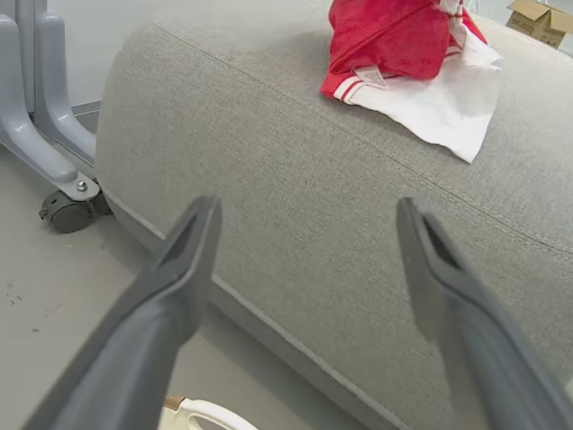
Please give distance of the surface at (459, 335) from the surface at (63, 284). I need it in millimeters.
580 mm
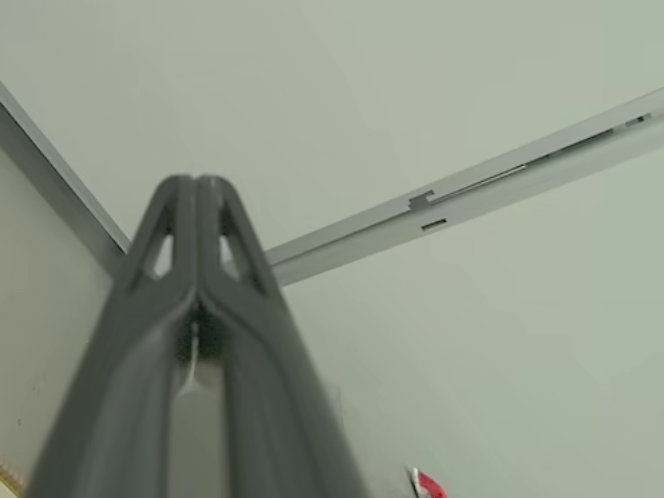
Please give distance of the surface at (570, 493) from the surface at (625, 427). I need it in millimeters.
201 mm
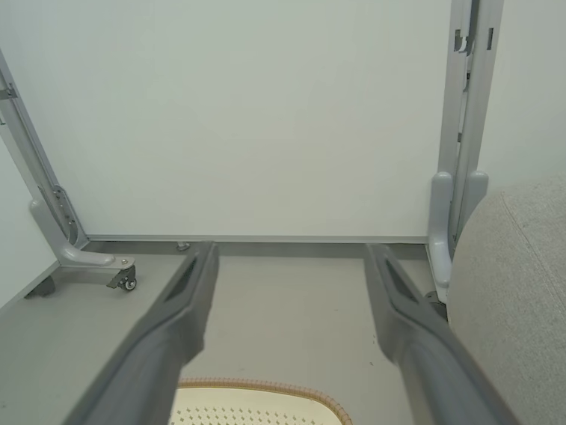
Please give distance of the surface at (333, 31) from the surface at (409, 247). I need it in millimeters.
522 mm
